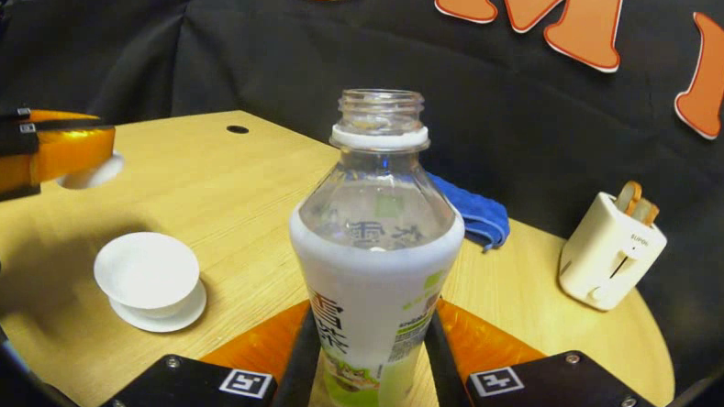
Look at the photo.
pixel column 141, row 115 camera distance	62.2 cm
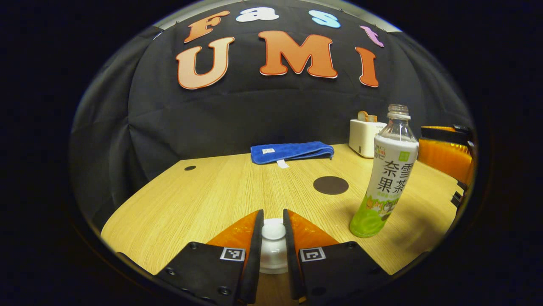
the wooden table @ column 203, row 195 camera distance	32.3 cm
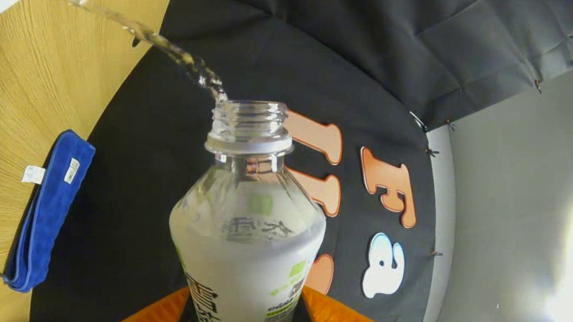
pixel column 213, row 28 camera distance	65.3 cm
